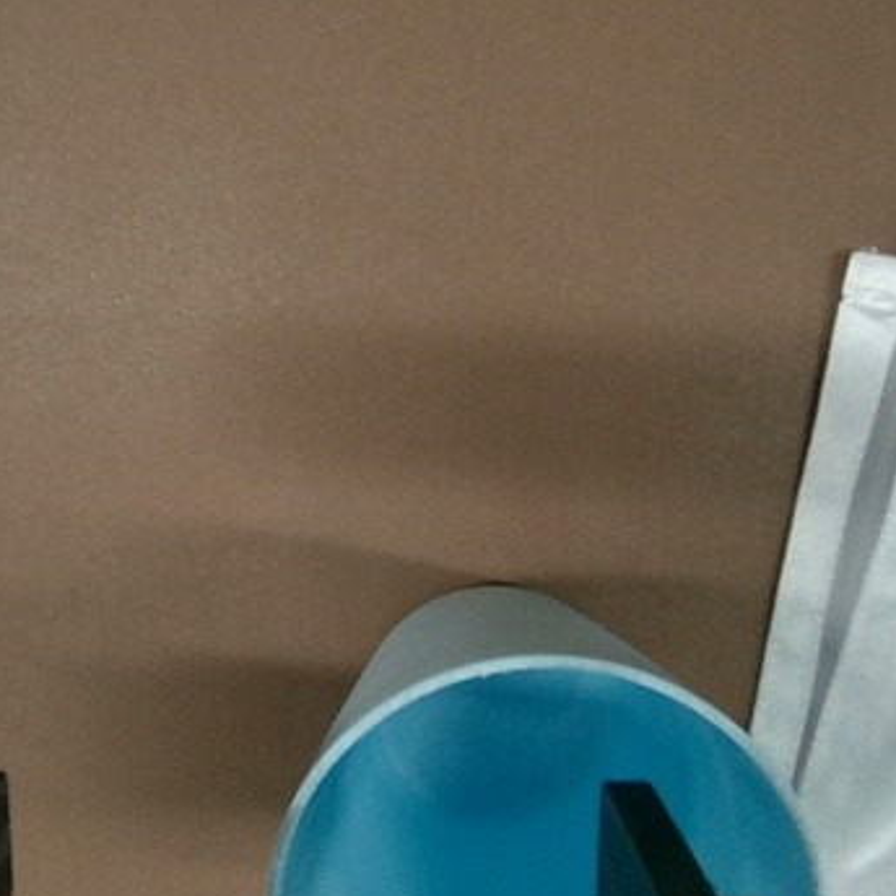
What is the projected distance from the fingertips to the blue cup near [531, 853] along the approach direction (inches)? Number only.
1.7
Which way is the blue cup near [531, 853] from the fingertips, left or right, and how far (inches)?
right 1.7
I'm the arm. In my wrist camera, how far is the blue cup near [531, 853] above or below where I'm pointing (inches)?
down 1.1
